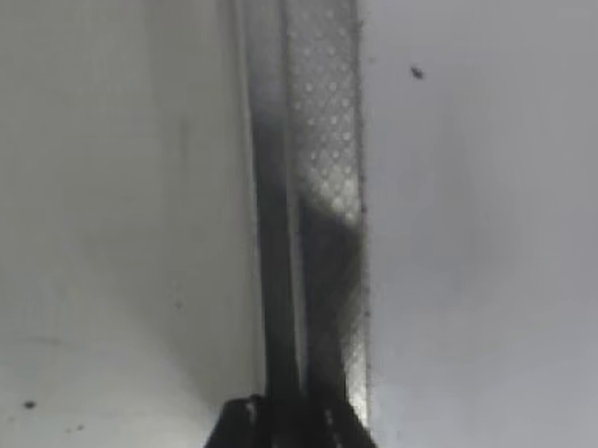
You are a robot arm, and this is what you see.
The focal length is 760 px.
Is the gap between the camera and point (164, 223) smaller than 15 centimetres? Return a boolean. true
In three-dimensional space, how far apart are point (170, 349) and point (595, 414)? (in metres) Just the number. 0.07
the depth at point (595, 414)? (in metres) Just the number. 0.12
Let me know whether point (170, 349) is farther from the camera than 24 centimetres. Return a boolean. false
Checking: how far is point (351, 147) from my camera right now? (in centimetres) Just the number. 11
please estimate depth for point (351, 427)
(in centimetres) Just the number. 10
